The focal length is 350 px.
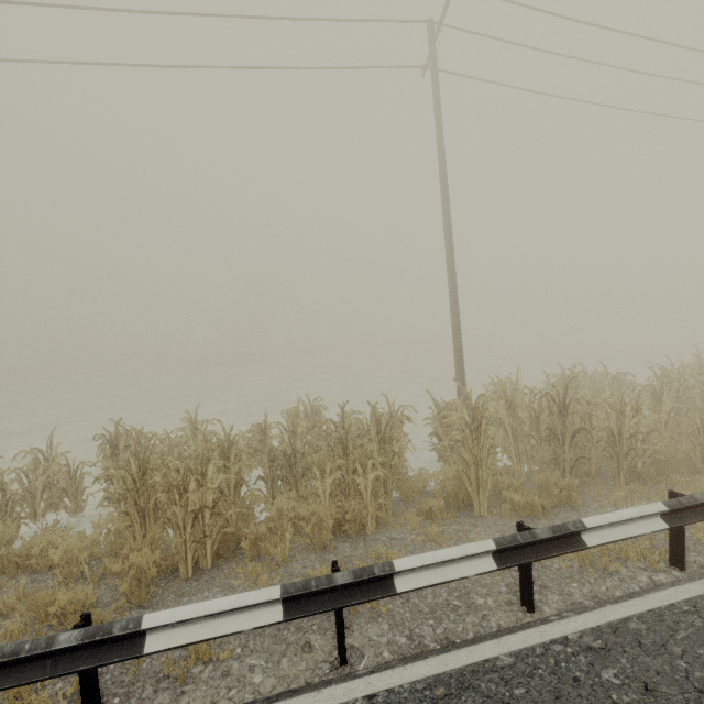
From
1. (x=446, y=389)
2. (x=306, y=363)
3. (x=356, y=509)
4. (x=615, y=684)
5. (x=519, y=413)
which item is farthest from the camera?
(x=306, y=363)

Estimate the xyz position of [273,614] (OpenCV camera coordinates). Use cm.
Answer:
(-65, 216, 290)

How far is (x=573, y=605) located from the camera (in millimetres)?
3709

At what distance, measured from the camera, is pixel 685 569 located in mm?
4090

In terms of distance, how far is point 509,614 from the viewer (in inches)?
144

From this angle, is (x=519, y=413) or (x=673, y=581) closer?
(x=673, y=581)

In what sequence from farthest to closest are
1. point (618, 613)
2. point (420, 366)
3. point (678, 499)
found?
point (420, 366)
point (678, 499)
point (618, 613)

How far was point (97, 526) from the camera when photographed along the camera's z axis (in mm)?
5344

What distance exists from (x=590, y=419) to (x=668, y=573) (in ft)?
10.2

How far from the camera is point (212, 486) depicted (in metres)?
4.80

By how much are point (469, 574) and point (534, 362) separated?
3122 cm

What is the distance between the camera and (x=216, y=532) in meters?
4.82

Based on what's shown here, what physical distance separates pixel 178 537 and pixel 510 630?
401cm

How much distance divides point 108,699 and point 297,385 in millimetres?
25076

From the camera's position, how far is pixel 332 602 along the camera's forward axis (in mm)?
2994

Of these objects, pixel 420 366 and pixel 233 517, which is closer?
pixel 233 517

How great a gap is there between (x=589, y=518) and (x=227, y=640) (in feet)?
12.8

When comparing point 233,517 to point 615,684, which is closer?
point 615,684

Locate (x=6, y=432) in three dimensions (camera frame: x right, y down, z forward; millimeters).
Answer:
(-17890, 4181, 18203)

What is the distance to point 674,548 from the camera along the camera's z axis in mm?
4156

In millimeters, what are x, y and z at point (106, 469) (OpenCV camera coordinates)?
(-5126, 2443, 7340)
